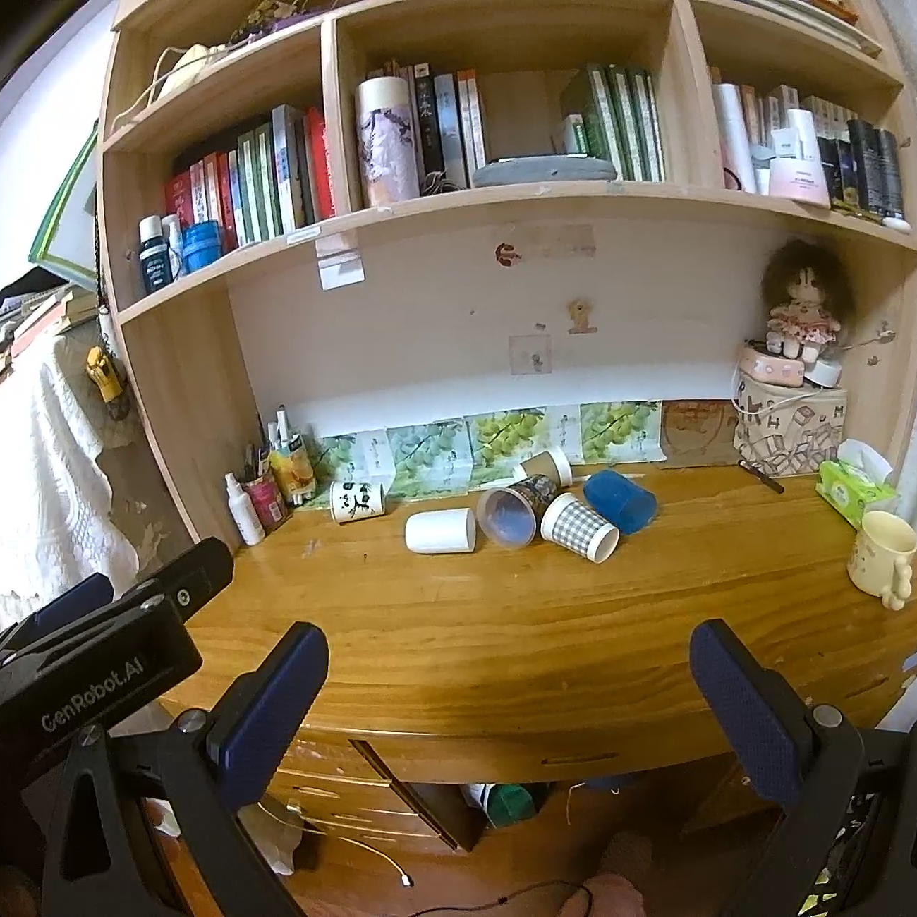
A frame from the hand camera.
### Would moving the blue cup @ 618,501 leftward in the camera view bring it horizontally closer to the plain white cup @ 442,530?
Yes

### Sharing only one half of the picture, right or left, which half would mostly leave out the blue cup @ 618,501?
Left

